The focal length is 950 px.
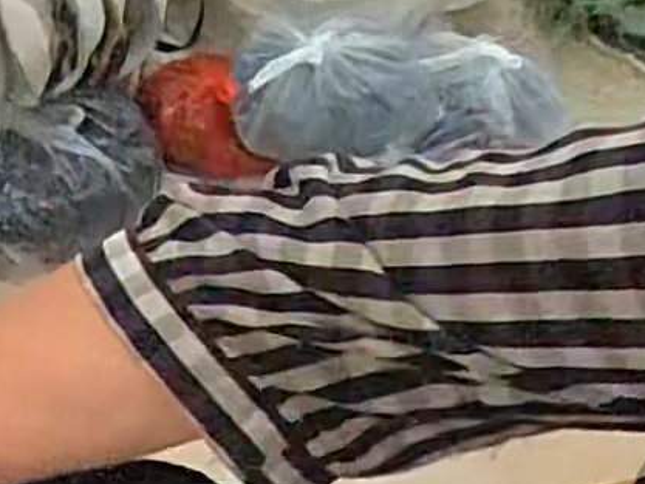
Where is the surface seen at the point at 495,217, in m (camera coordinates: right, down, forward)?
(0.049, -0.007, 0.267)

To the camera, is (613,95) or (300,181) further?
(613,95)

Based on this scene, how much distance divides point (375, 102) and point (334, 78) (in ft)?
0.168

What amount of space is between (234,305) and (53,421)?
0.072 m

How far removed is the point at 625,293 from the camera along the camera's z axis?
243 mm

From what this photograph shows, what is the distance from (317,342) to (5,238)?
813 millimetres

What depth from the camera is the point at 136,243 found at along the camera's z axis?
0.320 meters

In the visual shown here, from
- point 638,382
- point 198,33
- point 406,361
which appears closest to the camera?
point 638,382

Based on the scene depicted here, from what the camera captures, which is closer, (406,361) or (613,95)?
(406,361)

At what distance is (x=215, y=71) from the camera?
1057 millimetres

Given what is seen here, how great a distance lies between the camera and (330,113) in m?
1.009

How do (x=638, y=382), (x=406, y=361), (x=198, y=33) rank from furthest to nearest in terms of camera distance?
1. (x=198, y=33)
2. (x=406, y=361)
3. (x=638, y=382)

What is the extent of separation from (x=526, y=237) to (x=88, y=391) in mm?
149

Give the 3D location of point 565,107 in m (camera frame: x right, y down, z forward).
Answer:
(0.301, -0.167, 1.175)

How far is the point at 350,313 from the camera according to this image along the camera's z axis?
0.293 metres

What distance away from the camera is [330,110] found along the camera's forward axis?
3.295 ft

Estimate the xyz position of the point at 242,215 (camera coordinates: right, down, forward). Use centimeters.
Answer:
(-2.7, -0.9, 31.5)

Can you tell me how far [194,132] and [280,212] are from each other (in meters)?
0.808

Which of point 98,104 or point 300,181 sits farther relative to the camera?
point 98,104

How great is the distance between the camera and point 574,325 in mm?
258

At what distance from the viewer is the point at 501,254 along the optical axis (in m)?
0.264

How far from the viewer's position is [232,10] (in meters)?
1.104

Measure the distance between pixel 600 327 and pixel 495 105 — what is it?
0.891 meters
